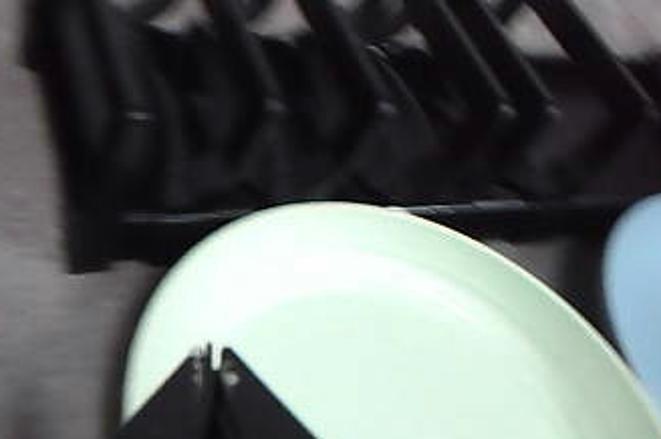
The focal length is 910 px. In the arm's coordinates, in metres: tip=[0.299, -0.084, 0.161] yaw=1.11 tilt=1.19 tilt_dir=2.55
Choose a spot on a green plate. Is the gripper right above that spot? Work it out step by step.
Green plate: at (420, 417)
Where the gripper would land: below the image
Gap right in the image ≈ 0.127 m
Gap up in the image ≈ 0.109 m
Image right, in the arm's axes = (cos(yaw), sin(yaw)) = (cos(1.11), sin(1.11)) = (0.445, 0.896)
Image up, in the arm's axes = (-sin(yaw), cos(yaw)) = (-0.896, 0.445)
Move = gap right * image right + gap up * image up = 0.127 * (0.445, 0.896) + 0.109 * (-0.896, 0.445) = (-0.041, 0.162) m
New position = tip + move = (0.299, -0.084) + (-0.041, 0.162) = (0.258, 0.078) m
Distance to move = sqrt((-0.041)^2 + 0.162^2) = 0.167 m
Lined up (within 0.02 m)? 0.167 >= 0.02, so no
